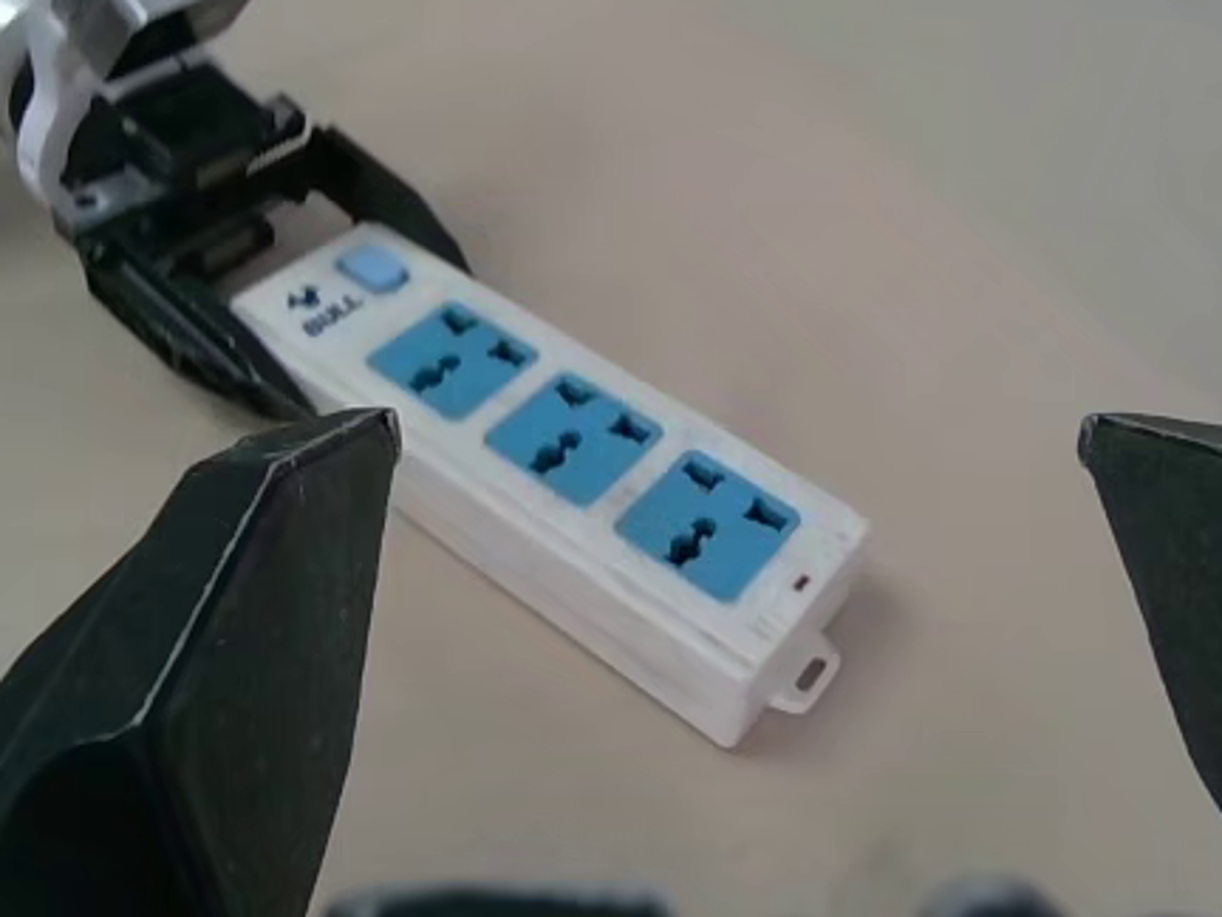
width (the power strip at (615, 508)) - 63 millimeters
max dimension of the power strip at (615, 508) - 183 millimeters
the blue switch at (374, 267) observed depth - 315 millimeters
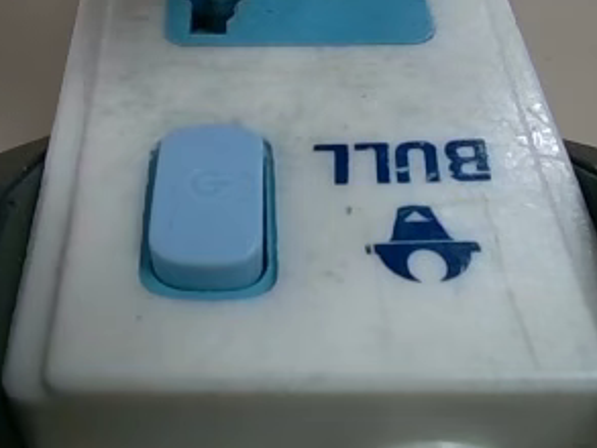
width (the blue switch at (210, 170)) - 12 millimeters
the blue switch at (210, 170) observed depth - 81 millimeters
